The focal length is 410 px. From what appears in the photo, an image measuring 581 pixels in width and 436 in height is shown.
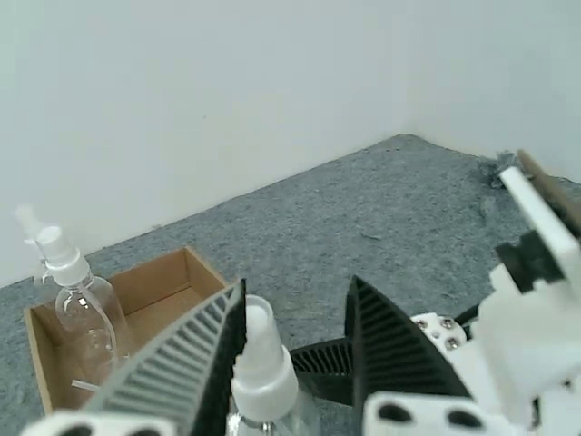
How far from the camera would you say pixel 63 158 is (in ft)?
1.51

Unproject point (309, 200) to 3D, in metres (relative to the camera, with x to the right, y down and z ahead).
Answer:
(0.030, -0.030, 0.613)

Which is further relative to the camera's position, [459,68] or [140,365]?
[459,68]

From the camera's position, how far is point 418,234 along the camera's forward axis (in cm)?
51.7

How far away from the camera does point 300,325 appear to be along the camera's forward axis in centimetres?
38.9

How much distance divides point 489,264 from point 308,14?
1.389ft

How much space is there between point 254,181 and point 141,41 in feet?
0.84

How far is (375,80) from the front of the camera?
0.74m

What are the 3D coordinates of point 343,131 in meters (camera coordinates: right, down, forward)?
(0.098, -0.160, 0.738)

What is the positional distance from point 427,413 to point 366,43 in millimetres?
714

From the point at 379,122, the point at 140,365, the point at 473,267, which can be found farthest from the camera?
the point at 379,122

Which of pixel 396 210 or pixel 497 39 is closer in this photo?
pixel 396 210

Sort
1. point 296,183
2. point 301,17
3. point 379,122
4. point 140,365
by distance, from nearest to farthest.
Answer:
point 140,365 → point 301,17 → point 296,183 → point 379,122

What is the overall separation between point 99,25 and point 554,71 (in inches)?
23.75

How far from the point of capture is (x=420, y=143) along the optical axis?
31.63 inches

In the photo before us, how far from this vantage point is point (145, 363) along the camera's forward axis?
0.09 meters

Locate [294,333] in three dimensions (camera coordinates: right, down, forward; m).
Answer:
(0.005, 0.106, 0.380)

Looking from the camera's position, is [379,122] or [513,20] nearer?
[513,20]

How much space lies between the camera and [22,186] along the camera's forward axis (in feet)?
1.46

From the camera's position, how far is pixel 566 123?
1.980 ft

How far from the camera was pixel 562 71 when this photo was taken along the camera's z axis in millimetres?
581

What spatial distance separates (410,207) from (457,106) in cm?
27.2

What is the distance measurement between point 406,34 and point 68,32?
0.57m
